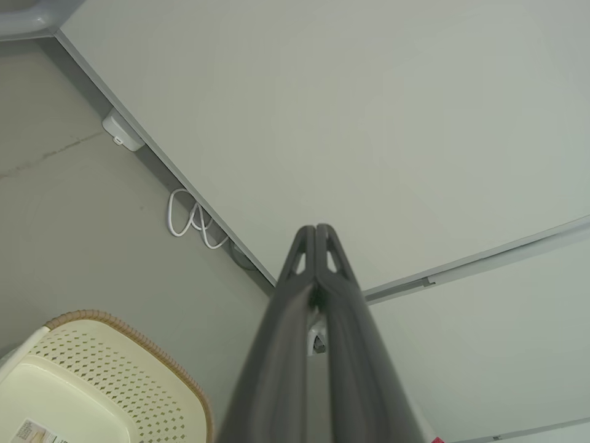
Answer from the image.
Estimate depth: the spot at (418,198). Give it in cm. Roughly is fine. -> ~72 centimeters
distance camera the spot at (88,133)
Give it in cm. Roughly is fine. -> ~67 centimeters
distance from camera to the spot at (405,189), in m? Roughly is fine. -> ~0.71 meters
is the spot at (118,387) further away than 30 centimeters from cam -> Yes
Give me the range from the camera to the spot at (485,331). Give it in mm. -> ~957 millimeters
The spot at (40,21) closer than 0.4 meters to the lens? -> No
